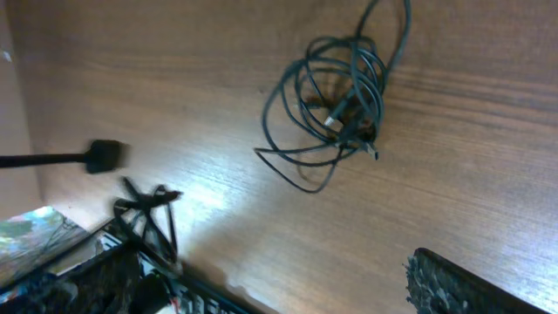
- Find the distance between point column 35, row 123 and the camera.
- ~69.2 cm
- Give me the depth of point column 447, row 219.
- ~25.5 cm
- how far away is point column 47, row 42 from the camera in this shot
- ~57.4 cm
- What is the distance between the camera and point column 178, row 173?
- ~44.4 cm
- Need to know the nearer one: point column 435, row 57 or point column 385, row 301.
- Point column 435, row 57
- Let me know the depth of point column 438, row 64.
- ~23.4 cm
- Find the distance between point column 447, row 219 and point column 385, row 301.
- ~11.7 cm
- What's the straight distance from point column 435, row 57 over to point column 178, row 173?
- ~37.1 cm
